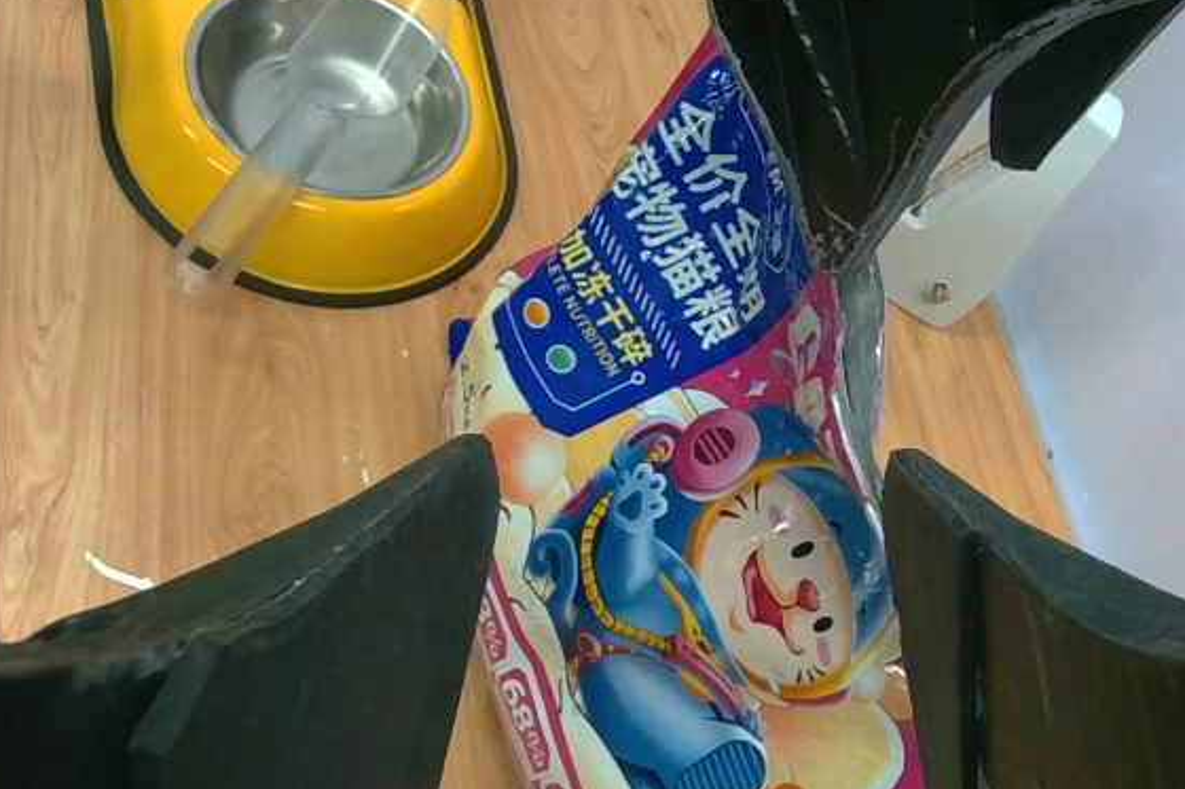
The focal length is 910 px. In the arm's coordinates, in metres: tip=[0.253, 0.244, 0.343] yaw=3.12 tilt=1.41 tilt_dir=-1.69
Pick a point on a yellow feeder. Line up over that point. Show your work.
Yellow feeder: at (132, 85)
Where the gripper would land: (329, 706)
Gap right in the picture ≈ -0.153 m
Gap up in the picture ≈ 0.271 m
Picture right, in the arm's axes = (cos(yaw), sin(yaw)) = (cos(3.12), sin(3.12)) = (-1.000, 0.022)
Picture up, in the arm's axes = (-sin(yaw), cos(yaw)) = (-0.022, -1.000)
Move = gap right × picture right + gap up × picture up = -0.153 × (-1.000, 0.022) + 0.271 × (-0.022, -1.000) = (0.147, -0.274) m
Target = tip + move = (0.253, 0.244) + (0.147, -0.274) = (0.400, -0.030) m
Distance to move = √(0.147² + (-0.274)²) = 0.311 m
Lined up to begin with (within 0.02 m)? 0.311 ≥ 0.02, so no
